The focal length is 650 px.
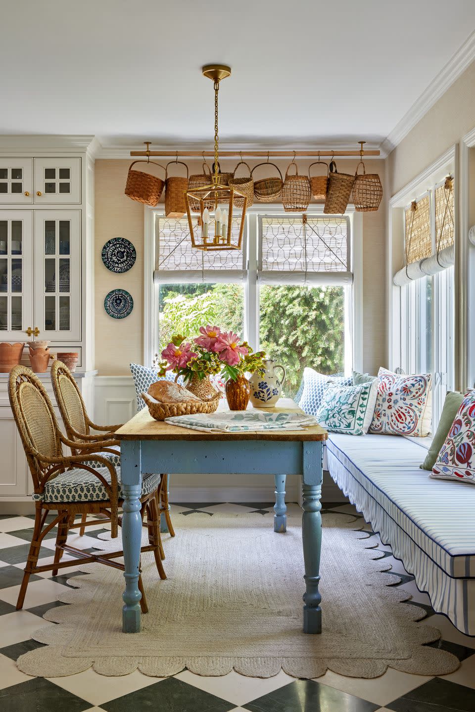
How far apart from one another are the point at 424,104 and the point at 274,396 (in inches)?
84.6

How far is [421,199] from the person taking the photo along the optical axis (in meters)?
4.53

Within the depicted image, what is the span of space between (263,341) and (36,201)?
6.63 ft

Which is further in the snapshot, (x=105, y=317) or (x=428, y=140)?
(x=105, y=317)

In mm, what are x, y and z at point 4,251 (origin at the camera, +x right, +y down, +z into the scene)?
(-1732, -775, 4820)

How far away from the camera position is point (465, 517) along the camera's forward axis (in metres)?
2.35

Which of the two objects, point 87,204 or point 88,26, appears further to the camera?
point 87,204

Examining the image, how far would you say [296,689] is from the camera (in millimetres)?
2168

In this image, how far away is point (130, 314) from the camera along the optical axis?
16.7 feet

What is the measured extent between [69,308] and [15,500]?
1.42m

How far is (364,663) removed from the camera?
7.63 feet

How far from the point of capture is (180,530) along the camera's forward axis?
159 inches

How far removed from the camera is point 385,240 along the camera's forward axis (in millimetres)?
5121

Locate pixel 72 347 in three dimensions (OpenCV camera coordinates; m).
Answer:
(-1.22, -0.06, 4.79)

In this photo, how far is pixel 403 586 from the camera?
10.1 feet

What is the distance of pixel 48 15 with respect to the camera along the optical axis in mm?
2969

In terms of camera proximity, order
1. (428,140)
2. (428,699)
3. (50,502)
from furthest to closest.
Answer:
(428,140) → (50,502) → (428,699)

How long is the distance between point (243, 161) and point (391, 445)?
98.1 inches

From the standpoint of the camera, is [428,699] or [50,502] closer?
[428,699]

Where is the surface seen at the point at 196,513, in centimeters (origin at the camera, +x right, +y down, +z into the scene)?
(-29, 109, 448)

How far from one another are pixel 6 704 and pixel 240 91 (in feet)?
10.9

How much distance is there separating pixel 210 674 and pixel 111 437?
50.4 inches

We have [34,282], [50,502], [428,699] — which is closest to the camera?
[428,699]
